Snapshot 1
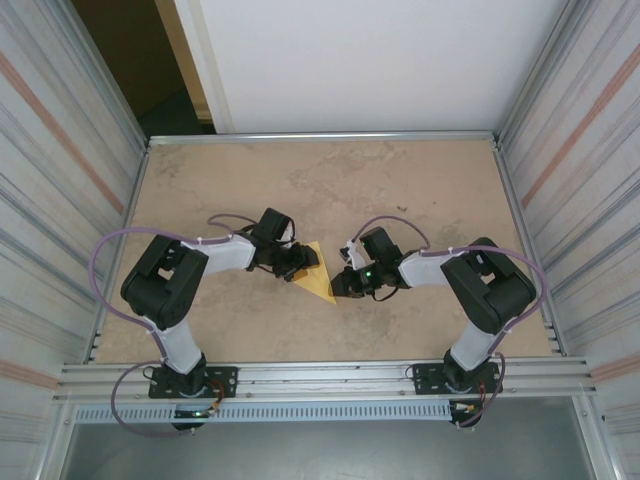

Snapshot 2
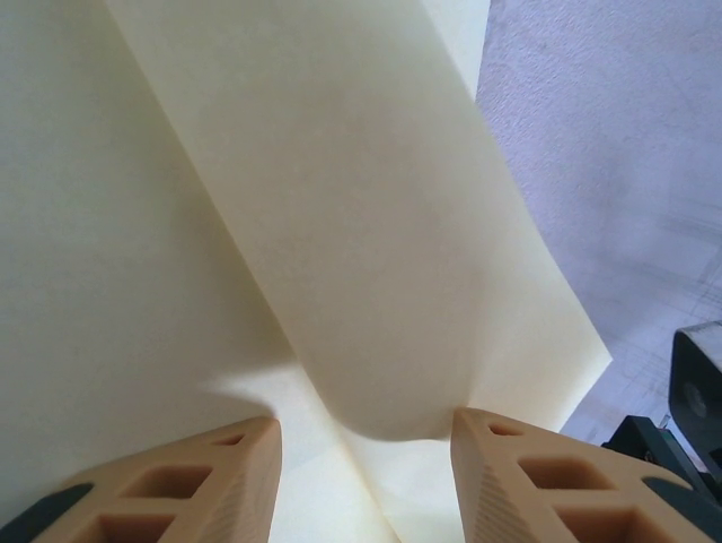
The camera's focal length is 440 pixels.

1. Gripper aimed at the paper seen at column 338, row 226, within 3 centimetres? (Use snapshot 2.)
No.
